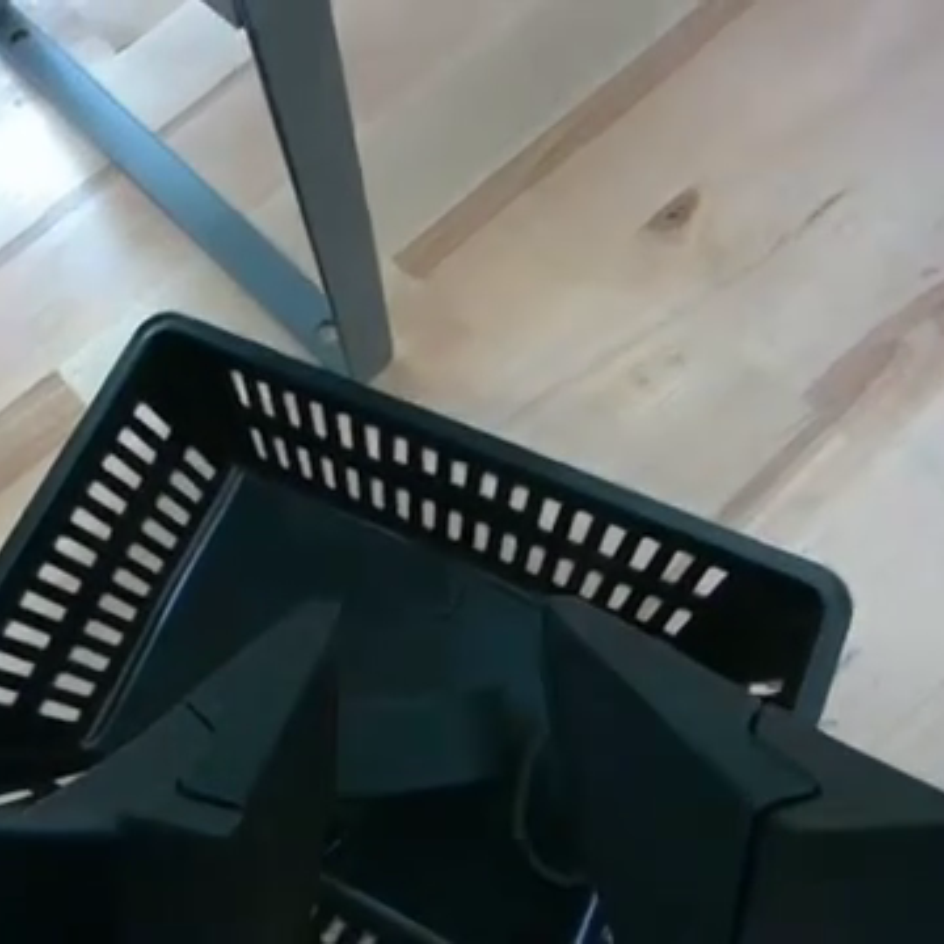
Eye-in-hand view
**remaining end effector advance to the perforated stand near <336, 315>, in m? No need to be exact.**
Around 0.10 meters forward.

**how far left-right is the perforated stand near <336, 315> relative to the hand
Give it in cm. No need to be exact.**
Close to 2 centimeters to the left.

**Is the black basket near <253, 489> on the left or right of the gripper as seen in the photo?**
left

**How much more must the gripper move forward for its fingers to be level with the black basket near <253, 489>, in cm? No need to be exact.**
Something like 12 centimeters.

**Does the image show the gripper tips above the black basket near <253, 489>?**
No.

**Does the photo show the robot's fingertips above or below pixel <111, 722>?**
The robot's fingertips appear above pixel <111, 722> in the photo.

